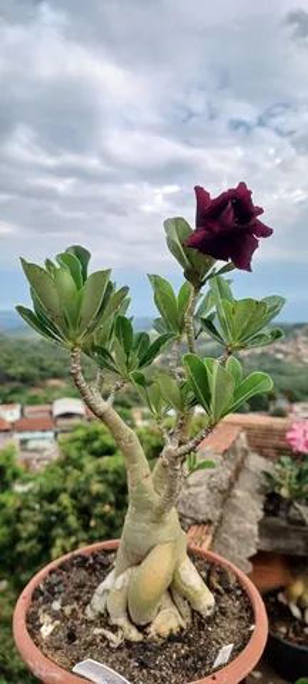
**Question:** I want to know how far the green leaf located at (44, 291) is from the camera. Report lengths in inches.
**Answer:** Roughly 29.9 inches from the viewpoint.

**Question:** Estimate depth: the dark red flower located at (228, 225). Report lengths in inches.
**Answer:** The depth is 30.2 inches.

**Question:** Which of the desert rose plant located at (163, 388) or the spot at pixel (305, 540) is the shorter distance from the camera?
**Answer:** It's the desert rose plant located at (163, 388).

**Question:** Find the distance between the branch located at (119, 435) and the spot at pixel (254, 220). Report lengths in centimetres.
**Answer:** Approximately 25.0 centimetres.

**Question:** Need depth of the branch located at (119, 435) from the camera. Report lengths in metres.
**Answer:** Approximately 0.886 metres.

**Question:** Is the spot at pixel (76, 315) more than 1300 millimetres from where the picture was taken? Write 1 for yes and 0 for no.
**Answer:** 0

